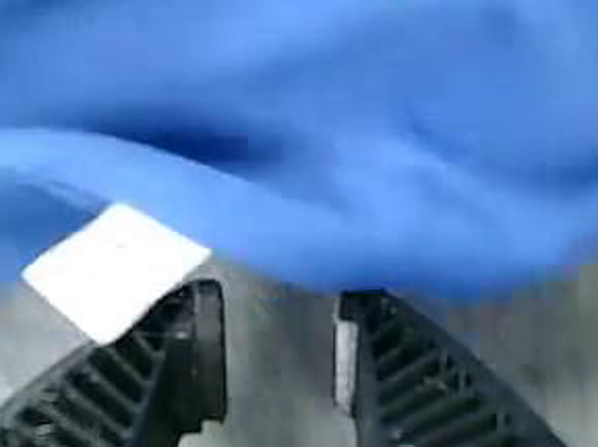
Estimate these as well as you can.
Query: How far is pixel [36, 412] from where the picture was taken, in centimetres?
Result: 10.2 cm
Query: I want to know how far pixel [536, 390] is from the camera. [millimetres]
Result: 169 mm
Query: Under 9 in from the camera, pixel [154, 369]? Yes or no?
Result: Yes
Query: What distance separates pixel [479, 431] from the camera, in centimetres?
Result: 10.1 cm
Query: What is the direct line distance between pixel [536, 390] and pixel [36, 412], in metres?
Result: 0.097 m
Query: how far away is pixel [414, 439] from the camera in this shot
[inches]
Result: 3.9 in
